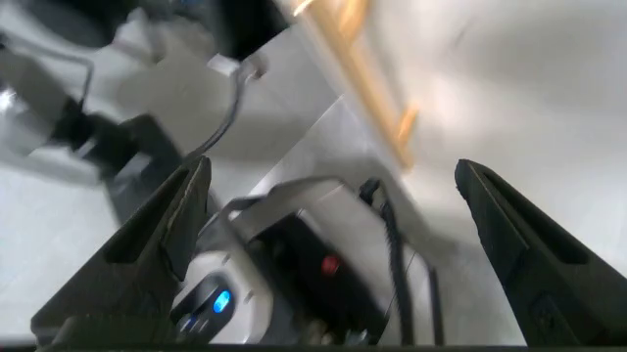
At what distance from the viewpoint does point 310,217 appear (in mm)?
738

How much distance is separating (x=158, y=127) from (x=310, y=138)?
41.9 centimetres

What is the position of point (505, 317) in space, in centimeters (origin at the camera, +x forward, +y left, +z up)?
(61.3, -36.8, -27.3)

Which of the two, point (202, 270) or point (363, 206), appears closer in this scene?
point (202, 270)

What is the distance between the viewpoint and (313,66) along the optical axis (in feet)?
2.672

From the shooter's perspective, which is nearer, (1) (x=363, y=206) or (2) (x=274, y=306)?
(2) (x=274, y=306)

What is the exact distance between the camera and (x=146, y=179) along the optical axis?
649mm

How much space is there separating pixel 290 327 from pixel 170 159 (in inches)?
16.35

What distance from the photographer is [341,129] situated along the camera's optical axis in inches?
36.10

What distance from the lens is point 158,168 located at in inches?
25.78

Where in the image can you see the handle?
(358, 67)

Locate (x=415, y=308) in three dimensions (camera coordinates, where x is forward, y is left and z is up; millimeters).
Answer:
(684, -218, -285)

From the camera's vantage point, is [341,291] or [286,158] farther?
[286,158]

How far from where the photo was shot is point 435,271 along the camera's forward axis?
693mm

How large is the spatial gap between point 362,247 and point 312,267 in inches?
4.87

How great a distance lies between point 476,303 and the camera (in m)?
0.641

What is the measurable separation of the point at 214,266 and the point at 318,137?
51.9 cm

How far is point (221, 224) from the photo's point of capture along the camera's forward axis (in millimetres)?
597
